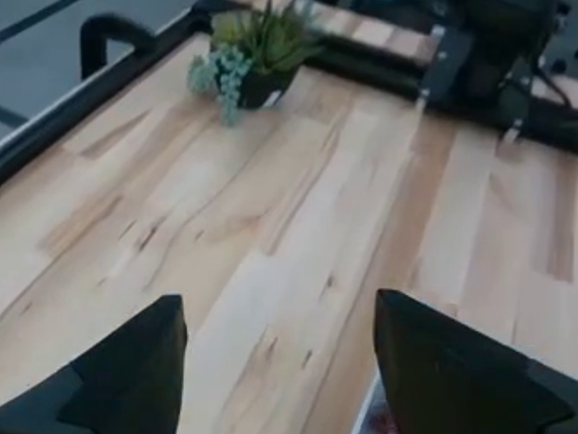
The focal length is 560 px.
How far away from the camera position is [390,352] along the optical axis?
9.9 centimetres

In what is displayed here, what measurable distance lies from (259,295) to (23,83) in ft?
6.028

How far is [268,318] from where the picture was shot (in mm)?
424

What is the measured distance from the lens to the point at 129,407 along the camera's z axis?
0.065m

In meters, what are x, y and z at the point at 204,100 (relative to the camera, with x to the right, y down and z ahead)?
(-0.095, -0.131, 0.617)

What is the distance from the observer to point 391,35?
0.798 meters

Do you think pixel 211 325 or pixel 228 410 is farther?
pixel 211 325

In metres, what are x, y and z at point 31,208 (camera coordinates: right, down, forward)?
(-0.221, -0.007, 0.454)

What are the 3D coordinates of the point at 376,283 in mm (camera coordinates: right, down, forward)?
(71, 55, 470)

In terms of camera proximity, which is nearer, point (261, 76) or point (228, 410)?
point (228, 410)

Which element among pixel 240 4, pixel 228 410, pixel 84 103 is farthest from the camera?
pixel 240 4

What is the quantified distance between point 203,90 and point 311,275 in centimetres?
27.2

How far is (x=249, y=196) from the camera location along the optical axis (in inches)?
20.42

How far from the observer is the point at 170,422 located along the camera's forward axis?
3.46 inches

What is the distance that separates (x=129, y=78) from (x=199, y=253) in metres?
0.266

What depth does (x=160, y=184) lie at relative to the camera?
507mm

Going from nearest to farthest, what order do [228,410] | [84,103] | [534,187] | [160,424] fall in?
[160,424], [228,410], [84,103], [534,187]

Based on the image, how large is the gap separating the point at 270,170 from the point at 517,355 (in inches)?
18.81

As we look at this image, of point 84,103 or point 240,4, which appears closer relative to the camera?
point 84,103

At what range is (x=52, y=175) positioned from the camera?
0.488 meters

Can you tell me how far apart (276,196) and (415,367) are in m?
0.440

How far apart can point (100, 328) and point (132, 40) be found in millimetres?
381

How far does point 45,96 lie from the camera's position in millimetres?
1881
